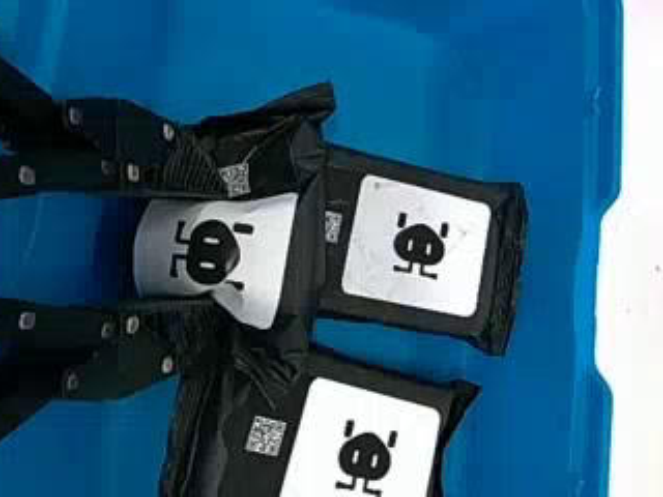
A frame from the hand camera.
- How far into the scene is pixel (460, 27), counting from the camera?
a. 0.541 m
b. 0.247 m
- b. 0.247 m
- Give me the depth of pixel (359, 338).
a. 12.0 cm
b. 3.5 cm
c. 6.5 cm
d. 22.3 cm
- d. 22.3 cm
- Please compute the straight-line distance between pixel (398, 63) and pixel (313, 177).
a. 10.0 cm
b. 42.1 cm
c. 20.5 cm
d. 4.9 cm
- a. 10.0 cm
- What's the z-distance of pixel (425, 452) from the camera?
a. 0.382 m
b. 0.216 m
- b. 0.216 m
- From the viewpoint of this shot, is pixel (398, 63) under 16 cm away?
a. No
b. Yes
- a. No
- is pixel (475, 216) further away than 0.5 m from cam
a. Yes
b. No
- b. No
